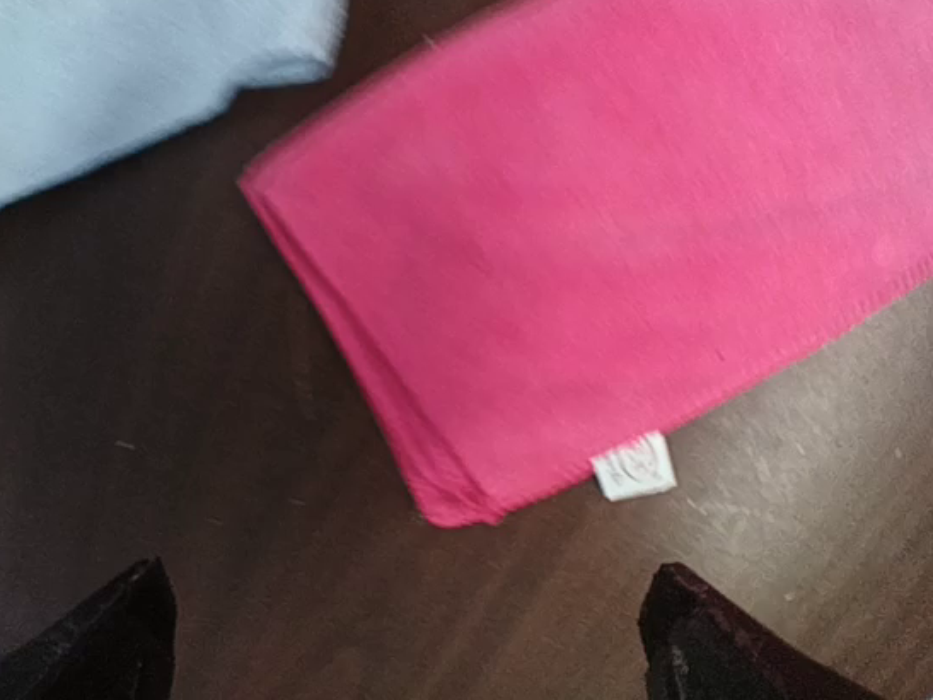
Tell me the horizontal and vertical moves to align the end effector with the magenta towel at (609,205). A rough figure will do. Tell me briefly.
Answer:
Adjust 0.07 m to the right and 0.04 m up.
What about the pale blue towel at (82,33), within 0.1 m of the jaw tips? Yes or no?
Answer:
No
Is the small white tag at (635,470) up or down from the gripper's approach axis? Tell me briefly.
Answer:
Move the gripper down.
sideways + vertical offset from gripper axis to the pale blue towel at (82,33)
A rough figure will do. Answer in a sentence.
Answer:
It's 0.15 m to the left and 0.11 m up in the gripper's frame.
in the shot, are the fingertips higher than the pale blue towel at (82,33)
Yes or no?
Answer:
No.
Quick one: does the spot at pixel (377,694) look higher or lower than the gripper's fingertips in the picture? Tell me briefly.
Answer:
The spot at pixel (377,694) is lower in the picture.
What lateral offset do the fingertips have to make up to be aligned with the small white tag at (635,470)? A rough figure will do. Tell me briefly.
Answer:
0.08 m to the right or so.
